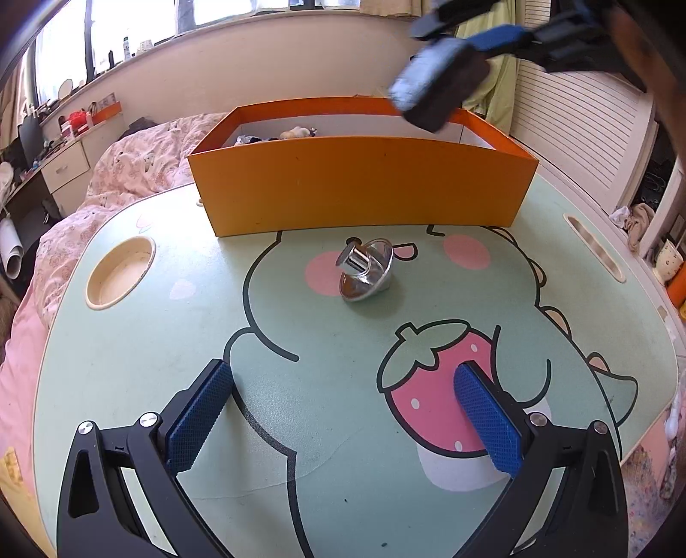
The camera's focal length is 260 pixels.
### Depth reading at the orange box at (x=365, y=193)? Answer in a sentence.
The distance from the camera to the orange box at (x=365, y=193) is 6.3 inches.

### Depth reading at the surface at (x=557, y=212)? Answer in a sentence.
The distance from the camera to the surface at (x=557, y=212) is 8.9 inches.

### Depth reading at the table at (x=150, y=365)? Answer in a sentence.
The distance from the camera to the table at (x=150, y=365) is 4.5 inches.

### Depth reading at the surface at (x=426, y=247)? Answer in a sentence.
The distance from the camera to the surface at (x=426, y=247) is 6.8 inches.

